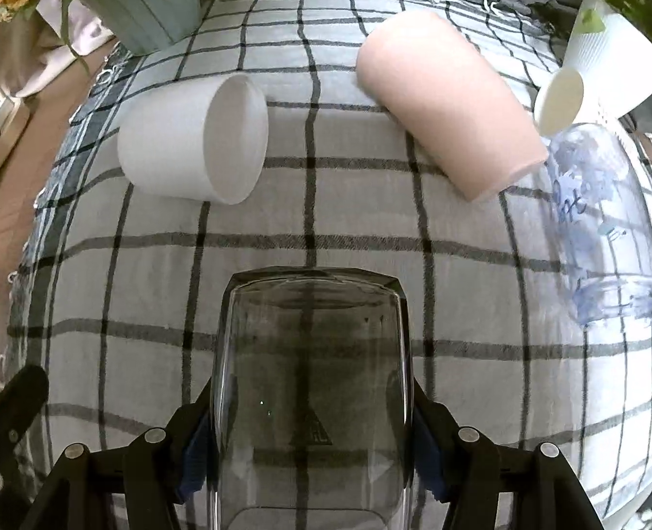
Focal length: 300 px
Estimate how far from the lens pixel column 95, row 255 is.
15.2 centimeters.

Is the separation between pixel column 440, row 334 and the camera under 28 centimeters? Write 1 for yes and 0 for no.
1

Measured from the camera, is pixel column 124, row 229 farther than pixel column 447, row 103? Write 1 for yes and 0 for no.
1

Looking at this photo, what's the depth of pixel column 515, row 221?
15.9 centimeters.

Is pixel column 429, row 79 more remote from the camera than pixel column 89, row 251? Write 1 for yes and 0 for no.
0

distance from pixel column 429, row 79 to pixel column 89, row 251?
22.7 centimeters.

